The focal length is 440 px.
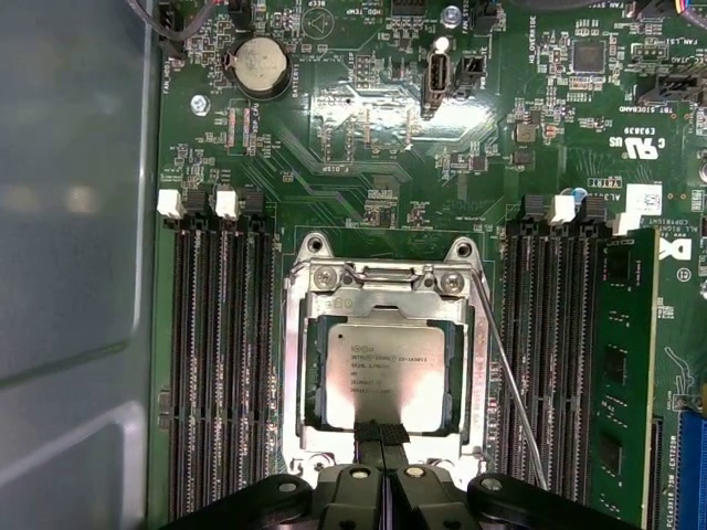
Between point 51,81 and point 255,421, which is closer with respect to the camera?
point 51,81

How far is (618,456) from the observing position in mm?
142

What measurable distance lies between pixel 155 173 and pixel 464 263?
12.2 cm

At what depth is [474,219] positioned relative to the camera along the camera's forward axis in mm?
164

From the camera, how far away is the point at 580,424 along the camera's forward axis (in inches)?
6.27

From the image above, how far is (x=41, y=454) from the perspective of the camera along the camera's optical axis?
118mm

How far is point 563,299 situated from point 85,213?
164 millimetres

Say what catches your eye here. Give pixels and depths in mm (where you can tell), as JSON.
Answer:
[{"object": "wire lever", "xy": [510, 381]}, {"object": "cpu", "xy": [383, 366], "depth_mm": 158}, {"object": "cover", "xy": [381, 282], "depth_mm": 159}]

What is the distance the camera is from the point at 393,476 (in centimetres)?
11.3

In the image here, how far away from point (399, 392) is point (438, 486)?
0.179ft

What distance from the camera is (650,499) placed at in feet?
0.50

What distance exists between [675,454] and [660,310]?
0.178 feet

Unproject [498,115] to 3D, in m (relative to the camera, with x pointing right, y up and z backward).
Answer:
(0.055, 0.059, -0.164)

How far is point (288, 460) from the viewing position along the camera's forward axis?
160 mm

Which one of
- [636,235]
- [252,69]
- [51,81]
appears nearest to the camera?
[51,81]

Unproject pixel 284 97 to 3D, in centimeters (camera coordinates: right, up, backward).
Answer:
(-2.6, 6.6, -16.6)

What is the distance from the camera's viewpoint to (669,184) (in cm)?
16.1

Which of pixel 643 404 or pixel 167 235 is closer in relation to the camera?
pixel 643 404
